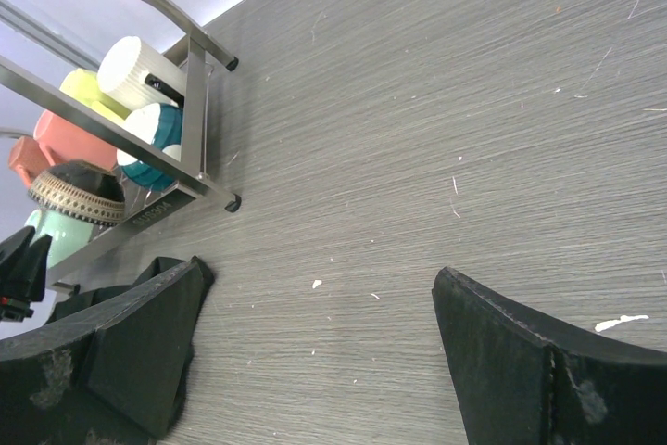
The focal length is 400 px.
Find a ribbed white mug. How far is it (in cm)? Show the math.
Pixel: (132, 64)
Edges: (107, 54), (175, 105)
Size in the image = √((175 - 107)² + (105 - 54)²) = 85 px
Real size ≈ 11.2 cm
Depth = focal length · real size / size in the image = 400 · 11.2 / 85 = 52.7 cm
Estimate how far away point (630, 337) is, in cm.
23.1
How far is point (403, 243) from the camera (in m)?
0.342
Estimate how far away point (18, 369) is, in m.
0.061
